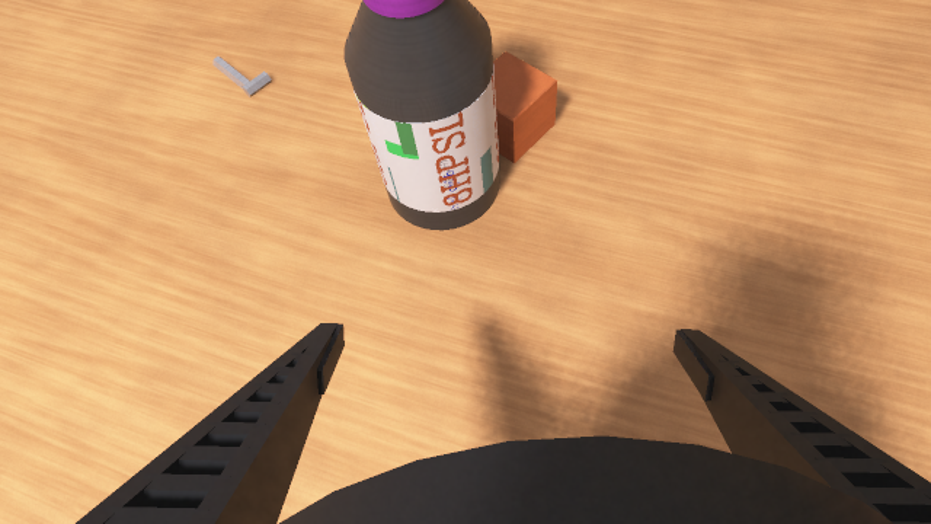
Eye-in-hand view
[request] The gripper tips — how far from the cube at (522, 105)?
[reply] Measured from the fingertips, the cube at (522, 105) is 6.2 inches away.
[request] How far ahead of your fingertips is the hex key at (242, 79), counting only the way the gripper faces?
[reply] Depth-wise, along the approach, the hex key at (242, 79) lies in front of the fingers by 8.5 inches.
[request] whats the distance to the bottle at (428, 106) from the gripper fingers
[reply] The bottle at (428, 106) sits 4.0 inches from the gripper's fingertips.
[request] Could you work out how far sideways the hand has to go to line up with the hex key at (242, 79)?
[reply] The side offset from the fingertips to the hex key at (242, 79) works out to 5.2 inches to the left.
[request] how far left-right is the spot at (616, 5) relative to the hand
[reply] Centering the tool tip on the spot at (616, 5) calls for a sideways translation of 2.8 inches to the right.
